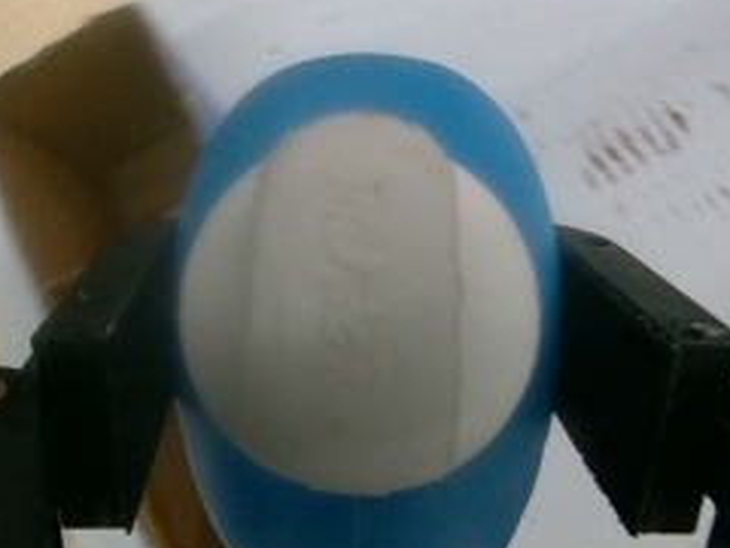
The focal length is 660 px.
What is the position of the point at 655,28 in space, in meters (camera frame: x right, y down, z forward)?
(0.184, -0.158, 0.439)

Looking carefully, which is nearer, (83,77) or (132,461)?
(132,461)

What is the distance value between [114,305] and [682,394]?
0.214 feet

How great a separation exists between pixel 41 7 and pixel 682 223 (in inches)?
18.60

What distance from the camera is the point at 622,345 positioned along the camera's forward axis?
0.277 ft

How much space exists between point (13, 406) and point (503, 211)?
0.060 meters

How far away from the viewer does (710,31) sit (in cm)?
43.8

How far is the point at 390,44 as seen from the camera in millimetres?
443

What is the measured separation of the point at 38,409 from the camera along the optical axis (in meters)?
0.067

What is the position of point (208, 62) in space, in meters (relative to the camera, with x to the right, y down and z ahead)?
(-0.110, -0.149, 0.447)

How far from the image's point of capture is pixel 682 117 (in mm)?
436

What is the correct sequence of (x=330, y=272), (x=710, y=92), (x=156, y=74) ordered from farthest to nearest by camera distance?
(x=710, y=92) > (x=156, y=74) > (x=330, y=272)

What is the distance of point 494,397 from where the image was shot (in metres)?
0.080

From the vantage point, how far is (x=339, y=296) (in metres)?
0.074

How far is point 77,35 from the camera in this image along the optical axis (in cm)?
28.8

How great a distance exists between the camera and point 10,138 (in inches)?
12.49

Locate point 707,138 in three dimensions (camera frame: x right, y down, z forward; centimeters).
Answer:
(21.2, -8.5, 43.5)

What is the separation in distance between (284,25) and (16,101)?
0.661 feet

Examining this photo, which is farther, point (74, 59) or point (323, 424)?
point (74, 59)

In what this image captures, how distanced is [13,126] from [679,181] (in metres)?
0.395

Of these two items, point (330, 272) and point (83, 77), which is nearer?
point (330, 272)

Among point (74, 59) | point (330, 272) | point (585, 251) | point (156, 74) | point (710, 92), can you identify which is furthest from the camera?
point (710, 92)
